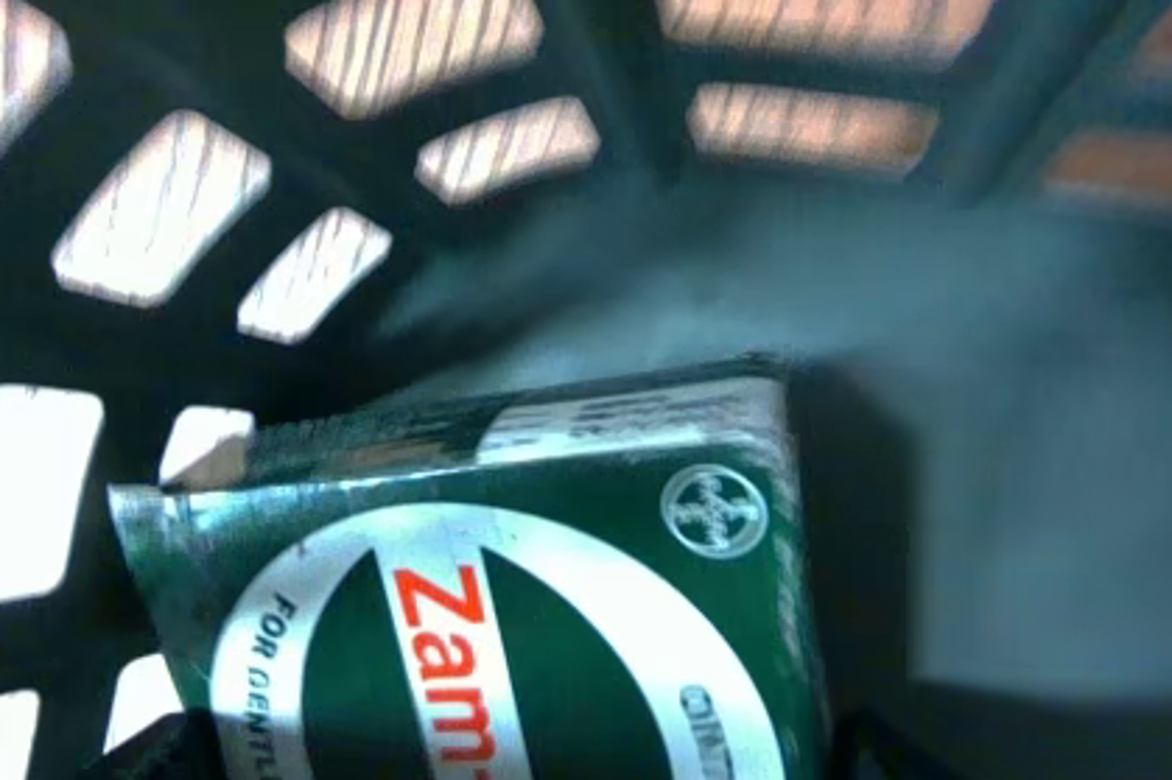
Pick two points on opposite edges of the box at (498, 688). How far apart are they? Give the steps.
Physical size ≈ 5.5 cm
Edges: (216, 726), (812, 647)
Apparent size = sqrt((812 - 216)^2 + (726 - 647)^2) = 601 px
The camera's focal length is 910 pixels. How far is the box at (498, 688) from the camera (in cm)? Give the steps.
Depth = focal length * physical size / apparent size = 910 * 5.5 / 601 = 8.3 cm
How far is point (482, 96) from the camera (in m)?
0.078
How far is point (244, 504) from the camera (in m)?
0.080
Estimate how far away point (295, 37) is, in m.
0.065
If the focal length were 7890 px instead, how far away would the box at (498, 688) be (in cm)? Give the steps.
Depth = focal length * physical size / apparent size = 7890 * 5.5 / 601 = 72.2 cm
